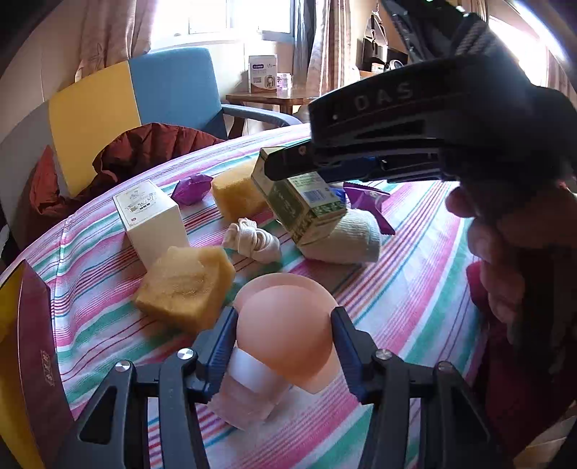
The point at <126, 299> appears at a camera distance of 6.1 inches.
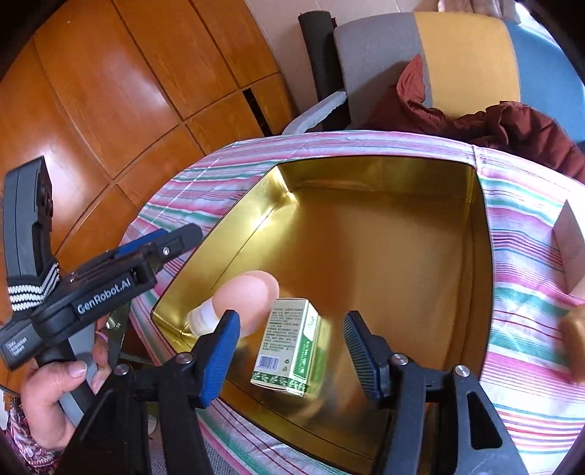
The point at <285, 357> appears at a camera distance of 5.6 inches.
